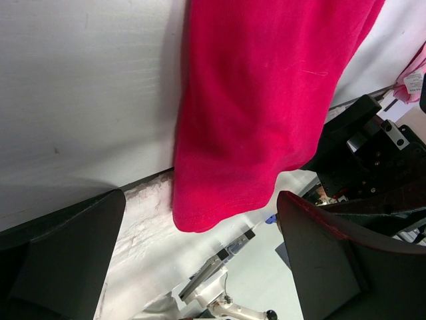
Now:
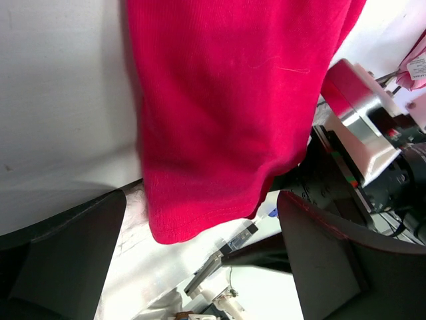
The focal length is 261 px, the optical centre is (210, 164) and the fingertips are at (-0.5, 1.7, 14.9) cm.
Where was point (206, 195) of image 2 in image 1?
[229, 184]
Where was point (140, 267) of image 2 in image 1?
[143, 265]
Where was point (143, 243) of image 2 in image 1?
[152, 239]
